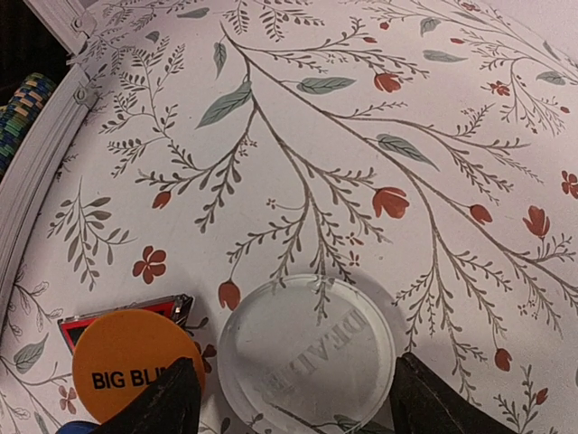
> depth of point column 339, row 74
Use millimetres. Return JSON.
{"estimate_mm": 158}
> Work out how far point column 283, row 265 is from the camera's viewpoint. Use millimetres. Return JSON.
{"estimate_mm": 117}
> Report the depth value at point column 284, row 99. Use millimetres. Return JSON.
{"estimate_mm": 153}
> camera to point column 265, row 17 distance pls
Use millimetres. Return JSON.
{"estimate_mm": 193}
> Depth estimate for point column 147, row 53, please. Use millimetres. Return JSON.
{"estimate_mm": 193}
